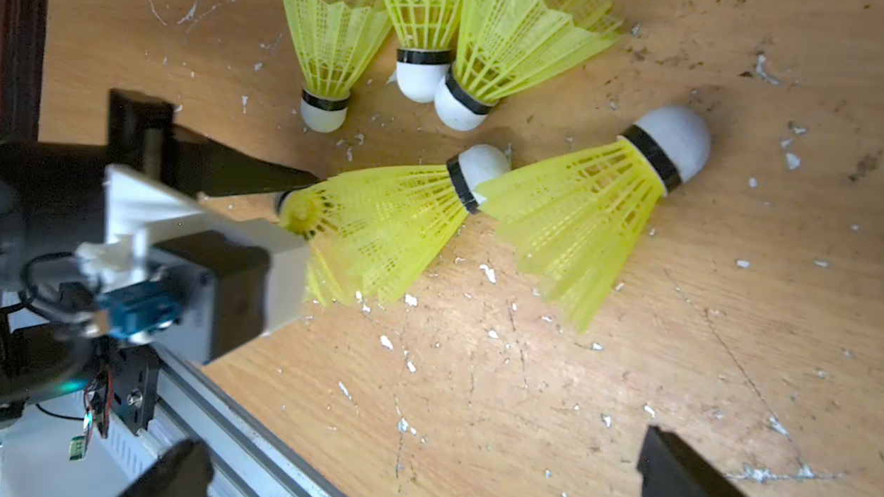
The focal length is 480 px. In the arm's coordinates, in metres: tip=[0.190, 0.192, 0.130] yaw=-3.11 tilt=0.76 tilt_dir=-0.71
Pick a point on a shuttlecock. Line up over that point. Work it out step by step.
Shuttlecock: at (382, 225)
Going straight down, the gripper lands at: (585, 332)
Error right in the image ≈ -0.086 m
Error up in the image ≈ 0.040 m
Image right, in the arm's axes = (cos(yaw), sin(yaw)) = (cos(-3.11), sin(-3.11)) = (-1.000, -0.032)
Image up, in the arm's axes = (-sin(yaw), cos(yaw)) = (0.032, -1.000)
Move = error right × image right + error up × image up = -0.086 × (-1.000, -0.032) + 0.040 × (0.032, -1.000) = (0.087, -0.037) m
New position = tip + move = (0.190, 0.192) + (0.087, -0.037) = (0.277, 0.155) m
Length of the move = √(0.087² + (-0.037)²) = 0.095 m
Lined up to begin with (within 0.02 m)? 0.095 ≥ 0.02, so no
